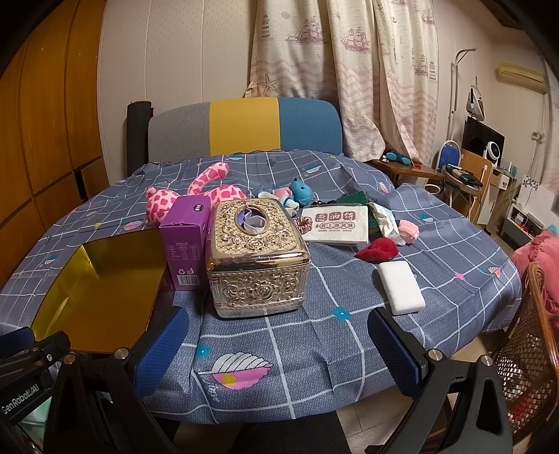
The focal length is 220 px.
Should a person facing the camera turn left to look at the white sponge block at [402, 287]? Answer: Yes.
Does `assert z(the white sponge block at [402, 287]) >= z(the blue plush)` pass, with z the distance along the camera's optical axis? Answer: No.
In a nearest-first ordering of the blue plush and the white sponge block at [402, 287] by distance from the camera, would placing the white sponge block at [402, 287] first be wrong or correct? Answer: Correct.
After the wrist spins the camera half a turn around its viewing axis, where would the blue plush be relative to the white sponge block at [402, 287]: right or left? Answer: Right.
